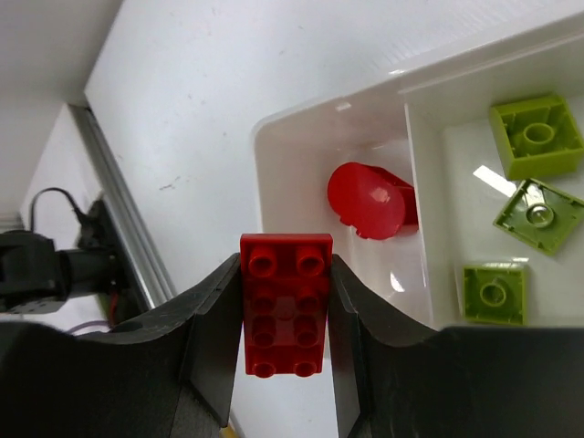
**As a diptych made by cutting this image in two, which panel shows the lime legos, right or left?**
Right.

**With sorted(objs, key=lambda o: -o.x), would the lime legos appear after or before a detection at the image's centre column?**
Before.

